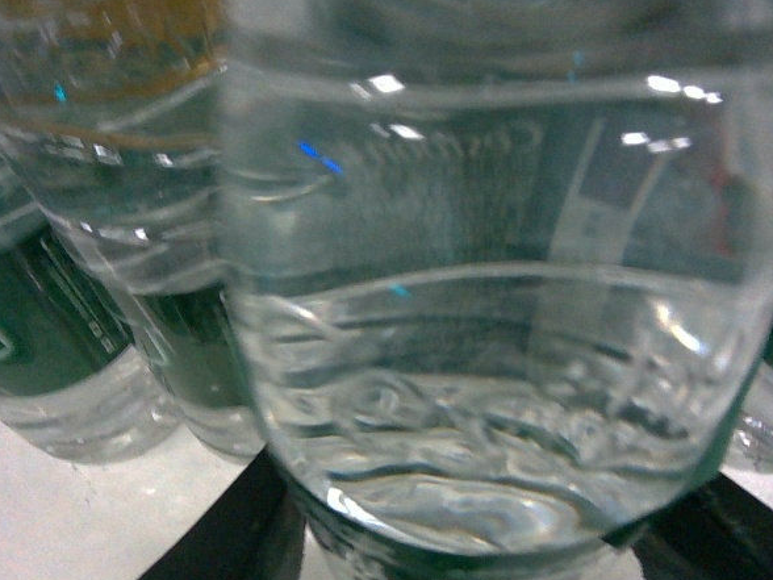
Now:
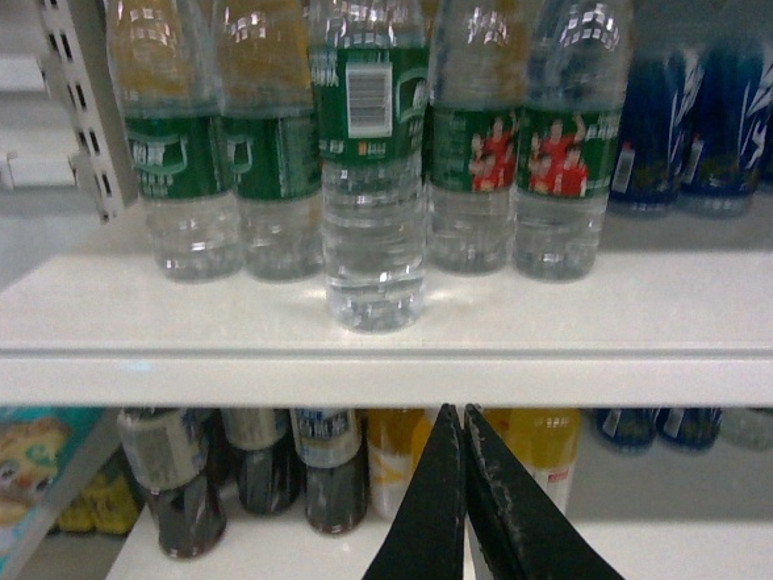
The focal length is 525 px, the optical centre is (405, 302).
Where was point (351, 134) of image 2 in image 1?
out of view
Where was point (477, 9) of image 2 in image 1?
out of view
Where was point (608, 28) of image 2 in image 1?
out of view
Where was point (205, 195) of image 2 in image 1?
[87, 368]
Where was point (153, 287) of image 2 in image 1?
[32, 476]
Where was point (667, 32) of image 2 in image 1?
out of view
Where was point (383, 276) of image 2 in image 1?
out of view
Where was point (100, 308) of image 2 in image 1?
out of view
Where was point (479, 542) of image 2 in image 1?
on the gripper
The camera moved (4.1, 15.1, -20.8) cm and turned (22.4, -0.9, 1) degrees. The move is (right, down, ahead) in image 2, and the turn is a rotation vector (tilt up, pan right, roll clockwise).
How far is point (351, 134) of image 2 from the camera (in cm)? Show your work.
Match in image 1: out of view, so can't triangulate
Estimated depth ≈ 25.1 cm
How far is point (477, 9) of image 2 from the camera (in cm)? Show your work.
Match in image 1: out of view, so can't triangulate
Estimated depth ≈ 30.4 cm
